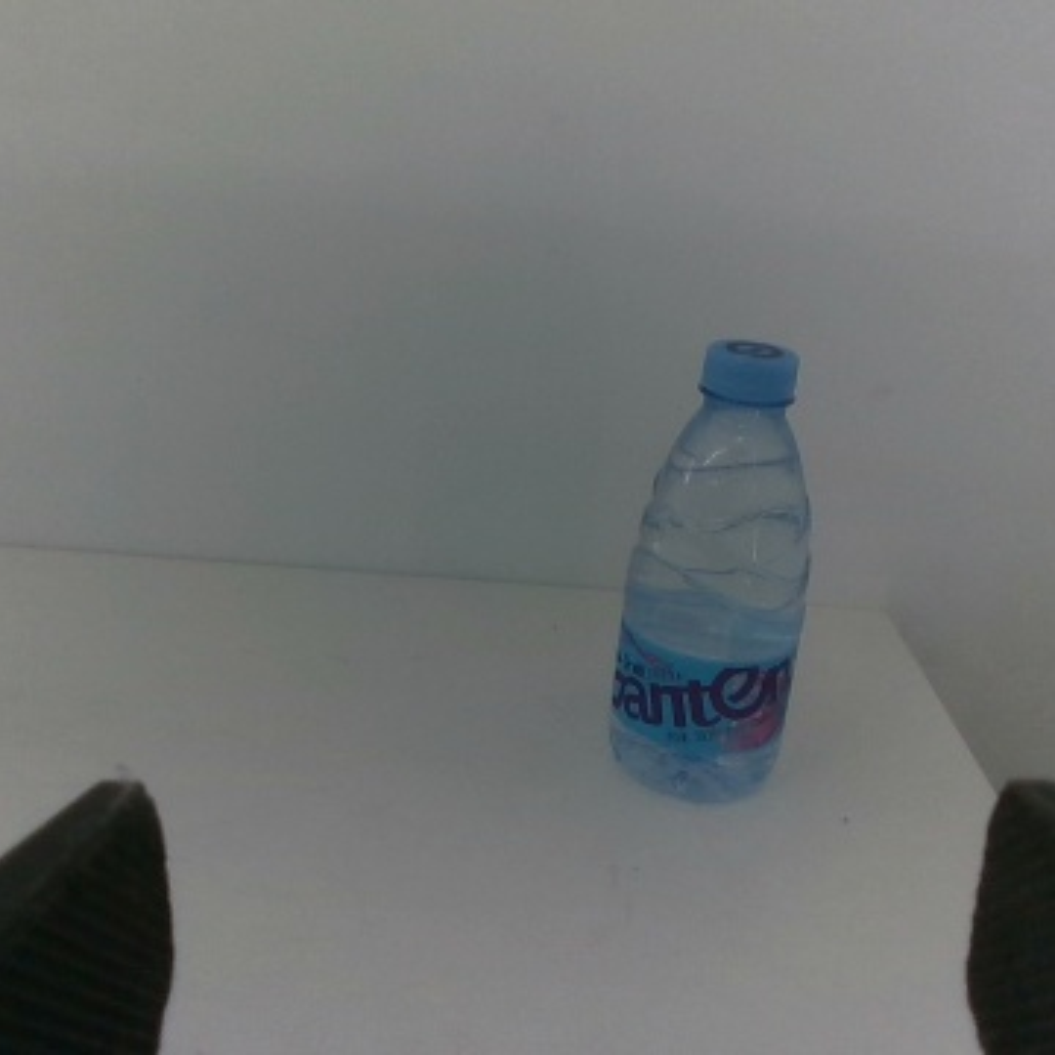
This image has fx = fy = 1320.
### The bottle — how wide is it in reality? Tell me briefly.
Probably around 0.060 m.

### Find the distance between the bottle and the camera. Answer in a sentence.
I'd estimate 0.440 m.

